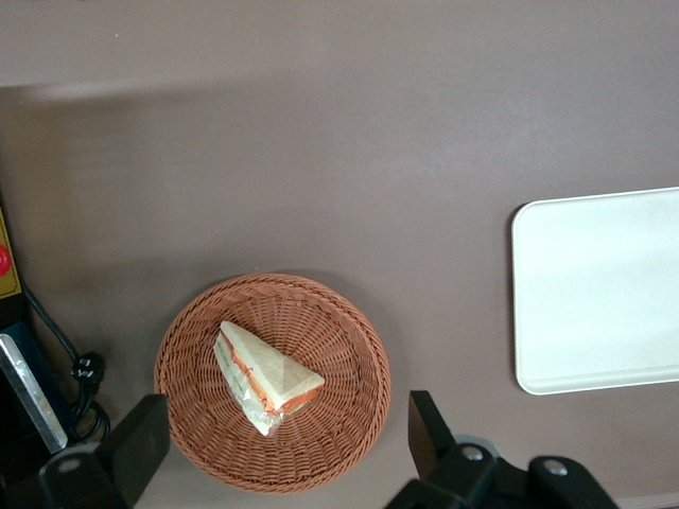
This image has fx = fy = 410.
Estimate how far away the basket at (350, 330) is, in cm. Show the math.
Real size ≈ 29.0 cm
Edge pixels: (236, 278), (312, 487)
Apparent size = √((312 - 236)² + (487 - 278)²) = 222 px
Distance = focal length · real size / apparent size = 410 · 29.0 / 222 = 53.6 cm
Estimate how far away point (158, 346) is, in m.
0.55
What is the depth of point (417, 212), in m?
0.53
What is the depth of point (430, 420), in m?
0.12
